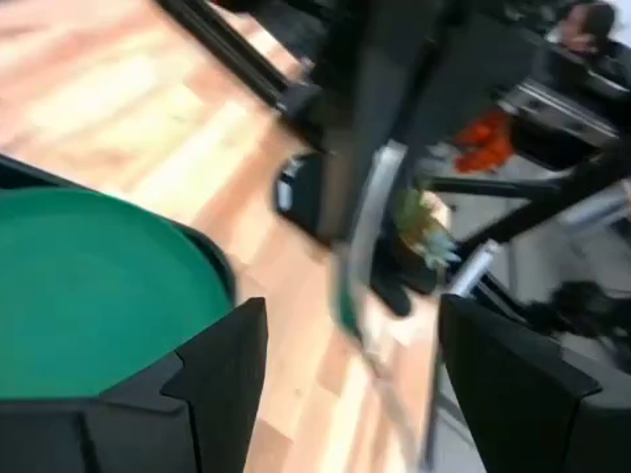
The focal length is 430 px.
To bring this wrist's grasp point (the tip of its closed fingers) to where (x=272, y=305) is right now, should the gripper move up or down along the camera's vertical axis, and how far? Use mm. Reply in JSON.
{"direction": "down", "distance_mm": 63}

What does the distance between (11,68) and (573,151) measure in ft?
1.72

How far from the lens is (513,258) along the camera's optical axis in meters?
3.36

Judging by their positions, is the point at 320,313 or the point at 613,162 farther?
the point at 613,162

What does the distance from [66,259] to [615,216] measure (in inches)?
191.13

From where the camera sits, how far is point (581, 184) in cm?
65.5

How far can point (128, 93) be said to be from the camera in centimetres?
53.0

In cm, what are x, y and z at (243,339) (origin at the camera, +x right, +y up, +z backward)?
(-1.4, -2.0, -8.1)

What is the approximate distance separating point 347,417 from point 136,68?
0.52 meters

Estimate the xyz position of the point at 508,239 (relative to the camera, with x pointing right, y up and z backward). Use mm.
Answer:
(341, -6, -752)

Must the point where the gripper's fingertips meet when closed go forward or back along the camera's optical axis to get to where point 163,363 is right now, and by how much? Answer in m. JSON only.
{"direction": "back", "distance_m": 0.040}

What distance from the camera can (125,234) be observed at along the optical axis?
1.345 feet

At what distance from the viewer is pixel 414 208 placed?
64.5 cm

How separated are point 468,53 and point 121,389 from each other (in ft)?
0.45

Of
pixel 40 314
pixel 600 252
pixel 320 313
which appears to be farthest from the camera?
pixel 600 252

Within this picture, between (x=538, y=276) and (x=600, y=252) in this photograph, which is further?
(x=600, y=252)

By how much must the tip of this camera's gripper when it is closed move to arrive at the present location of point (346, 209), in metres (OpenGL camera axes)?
(0.000, 0.029, -0.027)

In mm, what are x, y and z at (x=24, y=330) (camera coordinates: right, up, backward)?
(-229, -74, -330)

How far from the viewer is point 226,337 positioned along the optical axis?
79mm

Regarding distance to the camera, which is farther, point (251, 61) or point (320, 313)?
point (251, 61)

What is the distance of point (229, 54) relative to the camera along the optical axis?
0.69 metres

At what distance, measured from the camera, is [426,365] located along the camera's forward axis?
2.079 feet

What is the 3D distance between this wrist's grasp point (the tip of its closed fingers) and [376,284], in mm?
542

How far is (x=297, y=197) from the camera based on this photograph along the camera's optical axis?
2.033 ft

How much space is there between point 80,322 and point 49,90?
27.0 cm

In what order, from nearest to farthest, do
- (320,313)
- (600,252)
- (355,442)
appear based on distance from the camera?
(355,442) → (320,313) → (600,252)

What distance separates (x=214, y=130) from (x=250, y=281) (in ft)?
0.76
